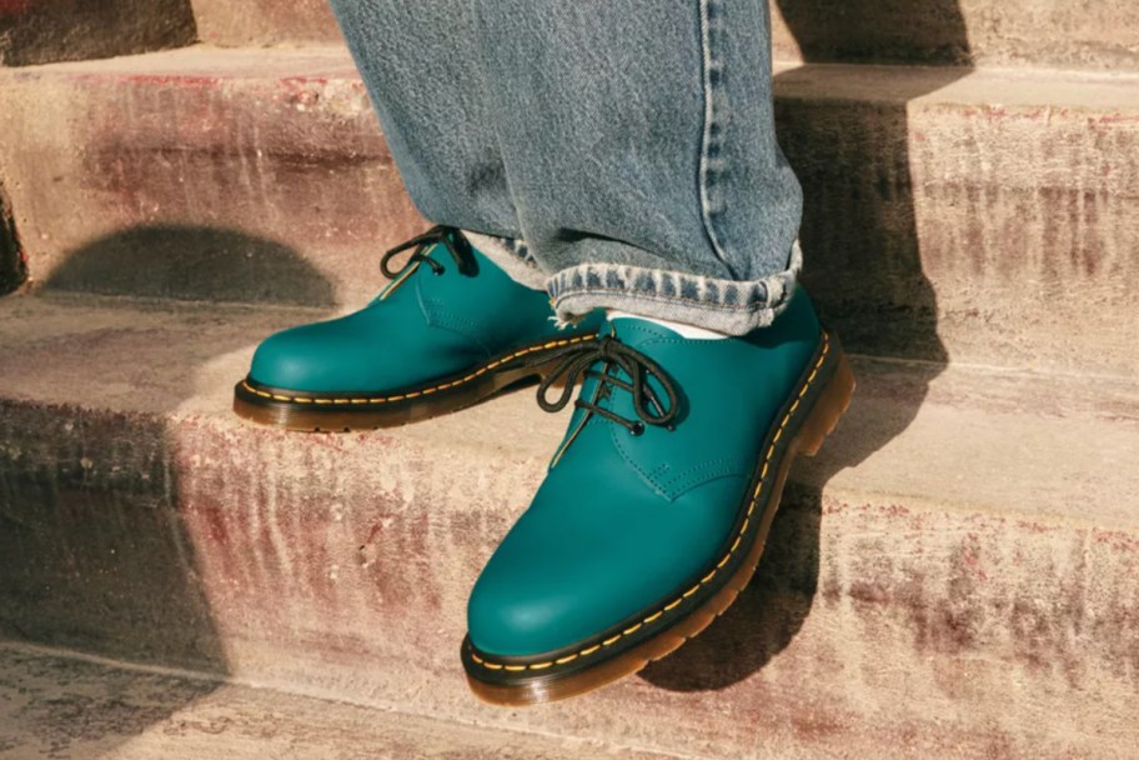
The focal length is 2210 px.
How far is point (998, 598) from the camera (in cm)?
123.4
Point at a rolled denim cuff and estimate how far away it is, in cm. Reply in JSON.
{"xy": [676, 295], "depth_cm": 120.2}
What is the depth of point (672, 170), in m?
1.16
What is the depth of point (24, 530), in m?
1.48
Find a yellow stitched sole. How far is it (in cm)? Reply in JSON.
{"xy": [386, 405], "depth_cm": 136.8}
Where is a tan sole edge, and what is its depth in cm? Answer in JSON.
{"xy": [718, 600], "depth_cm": 120.5}
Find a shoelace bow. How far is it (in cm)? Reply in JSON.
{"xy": [631, 368], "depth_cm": 122.4}
